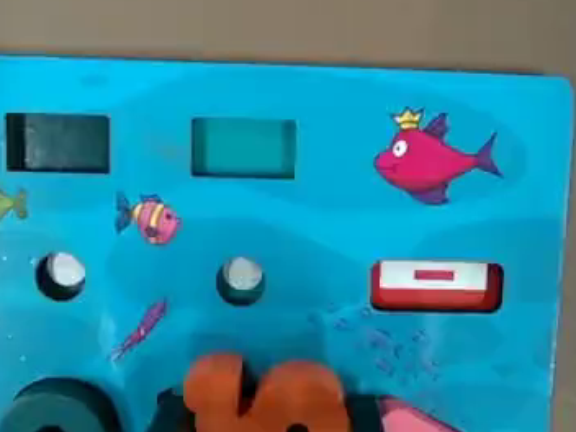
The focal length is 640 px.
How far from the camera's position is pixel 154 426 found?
13.3cm

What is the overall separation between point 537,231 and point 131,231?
0.335ft

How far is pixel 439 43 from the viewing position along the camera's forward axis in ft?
0.508

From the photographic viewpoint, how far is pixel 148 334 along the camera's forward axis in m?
0.163

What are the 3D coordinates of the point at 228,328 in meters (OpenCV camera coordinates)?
(-0.015, 0.028, 0.163)

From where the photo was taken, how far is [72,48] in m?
0.155

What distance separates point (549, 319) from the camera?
0.533 ft

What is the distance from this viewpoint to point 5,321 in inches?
6.39

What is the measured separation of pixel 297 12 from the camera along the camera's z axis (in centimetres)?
15.4

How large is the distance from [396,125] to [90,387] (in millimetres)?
102

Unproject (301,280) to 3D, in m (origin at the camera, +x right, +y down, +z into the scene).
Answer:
(0.004, 0.016, 0.161)

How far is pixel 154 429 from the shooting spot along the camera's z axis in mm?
132

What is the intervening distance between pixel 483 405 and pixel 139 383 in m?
0.090

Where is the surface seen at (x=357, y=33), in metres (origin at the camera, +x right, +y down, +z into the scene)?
(0.017, -0.045, 0.155)

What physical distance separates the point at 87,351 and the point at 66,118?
0.059 m

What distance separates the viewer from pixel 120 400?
6.50 inches

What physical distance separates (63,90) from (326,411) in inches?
3.87
